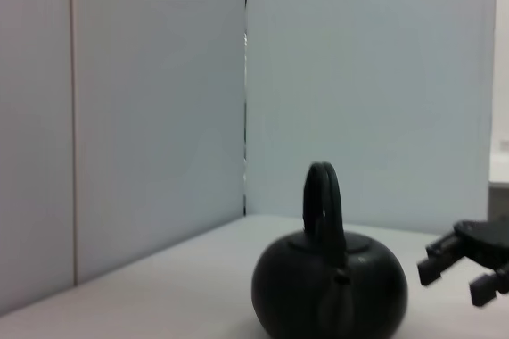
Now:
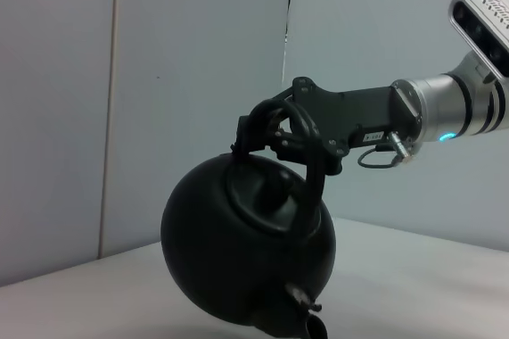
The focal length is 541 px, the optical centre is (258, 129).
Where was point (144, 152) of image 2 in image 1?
[113, 176]
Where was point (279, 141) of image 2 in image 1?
moved
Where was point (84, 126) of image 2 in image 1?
[50, 157]
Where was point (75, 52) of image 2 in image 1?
[35, 83]
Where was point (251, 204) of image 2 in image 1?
moved
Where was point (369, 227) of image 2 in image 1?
hidden
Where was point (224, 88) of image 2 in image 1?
[188, 104]
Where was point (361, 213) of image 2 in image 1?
hidden
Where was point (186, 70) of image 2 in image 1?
[149, 89]
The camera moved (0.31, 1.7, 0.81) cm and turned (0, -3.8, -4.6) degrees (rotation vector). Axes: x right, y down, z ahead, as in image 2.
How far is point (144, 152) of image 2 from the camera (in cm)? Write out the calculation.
Match in image 1: (113, 176)
Lens distortion: small
With the camera's turn undone = (113, 176) rotated by (0, 3.8, 4.6) degrees = (148, 165)
Parallax in y = 165 - 152 = 13 px
Pixels from centre = 165 - 129 = 36 px
Depth = (focal length * move down - pixels from centre * move ahead) / parallax = (541 * 1.7 - 36 * 0.81) / 13 = (919.7 - 29.16) / 13 = 890.54 / 13 = 68.5 cm
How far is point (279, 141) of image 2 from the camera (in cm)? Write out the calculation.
Match in image 1: it moved, so can't triangulate
Depth ~ 38.8 cm
